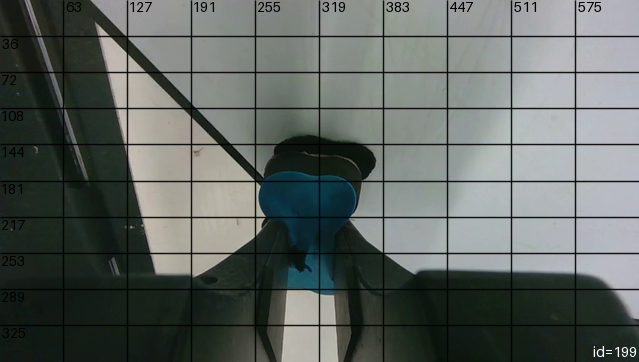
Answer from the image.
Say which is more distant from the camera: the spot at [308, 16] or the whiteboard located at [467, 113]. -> the whiteboard located at [467, 113]
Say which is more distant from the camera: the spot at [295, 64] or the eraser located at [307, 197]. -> the spot at [295, 64]
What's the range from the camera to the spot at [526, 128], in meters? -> 0.198 m
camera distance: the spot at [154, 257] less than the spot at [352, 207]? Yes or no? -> no
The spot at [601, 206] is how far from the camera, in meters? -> 0.235 m
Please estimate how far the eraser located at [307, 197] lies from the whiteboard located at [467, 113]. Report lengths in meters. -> 0.127 m
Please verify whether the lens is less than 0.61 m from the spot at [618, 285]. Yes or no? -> yes
